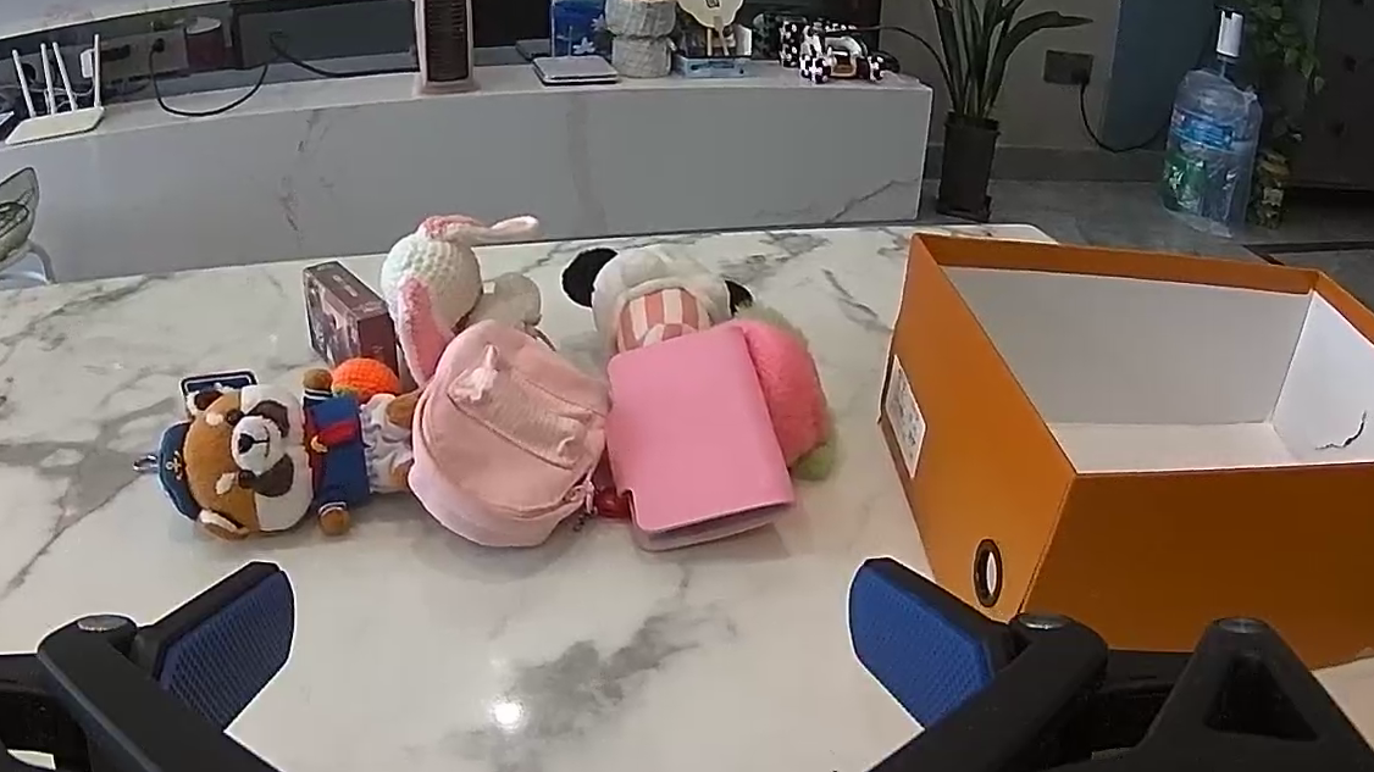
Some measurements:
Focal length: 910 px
| shallower of the pink mini backpack near 511,438 and the open orange box near 1219,517 | open orange box |
| more remote of the panda plush near 652,292 and the raccoon plush near 280,462 | panda plush |
| farther object (the small dark box near 347,310 | the pink wallet near 694,450) | small dark box |
| the pink mini backpack near 511,438 physical width (cm) | 8.7 |
| distance from the small dark box near 347,310 to the crochet bunny near 438,273 (cm) | 7.3 |
| sensor-to-pink-green plush near 798,383 distance (cm) | 44.2 |
